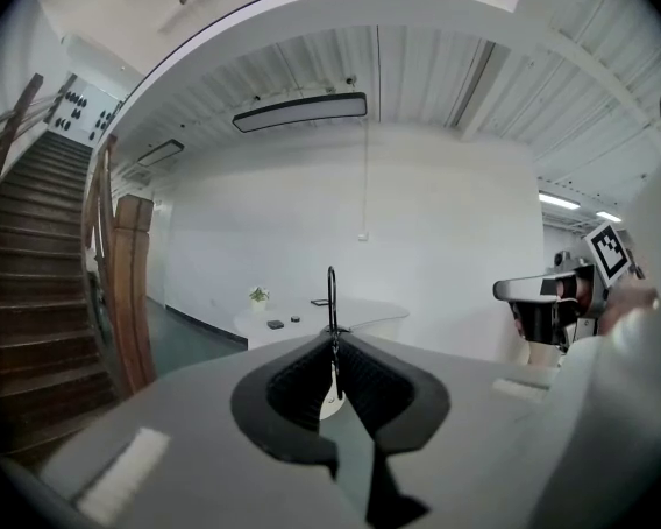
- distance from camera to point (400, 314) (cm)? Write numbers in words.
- One hundred seventeen centimetres.
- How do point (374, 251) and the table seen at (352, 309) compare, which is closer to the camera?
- The table seen at (352, 309).
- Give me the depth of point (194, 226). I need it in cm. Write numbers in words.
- Two hundred twelve centimetres.
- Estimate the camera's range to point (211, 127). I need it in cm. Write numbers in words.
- One hundred sixty-two centimetres.
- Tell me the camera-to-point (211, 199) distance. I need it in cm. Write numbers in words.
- Two hundred six centimetres.
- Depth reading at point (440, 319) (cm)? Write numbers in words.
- One hundred forty-four centimetres.
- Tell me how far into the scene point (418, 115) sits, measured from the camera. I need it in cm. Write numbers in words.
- One hundred thirty-seven centimetres.
